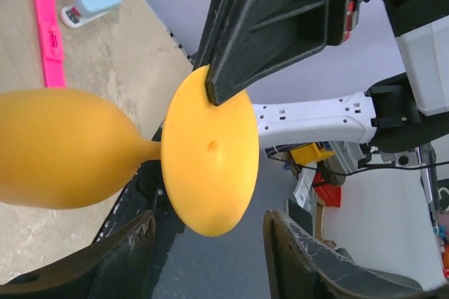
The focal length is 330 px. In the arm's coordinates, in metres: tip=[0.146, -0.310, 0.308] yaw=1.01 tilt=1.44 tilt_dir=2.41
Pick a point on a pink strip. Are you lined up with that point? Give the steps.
Pink strip: pixel (50, 46)
Spot straight below the gripper: (215, 216)
Gap right in the picture ≈ -0.017 m
Gap up in the picture ≈ 0.293 m
Picture right, in the arm's axes = (cos(yaw), sin(yaw)) = (cos(1.01), sin(1.01)) = (0.532, 0.847)
Picture up, in the arm's axes = (-sin(yaw), cos(yaw)) = (-0.847, 0.532)
Move = gap right × picture right + gap up × picture up = -0.017 × (0.532, 0.847) + 0.293 × (-0.847, 0.532) = (-0.257, 0.141) m
Goal = tip + move = (0.146, -0.310) + (-0.257, 0.141) = (-0.111, -0.169) m
Length of the move = √((-0.257)² + 0.141²) = 0.293 m
Lined up (within 0.02 m)? 0.293 ≥ 0.02, so no
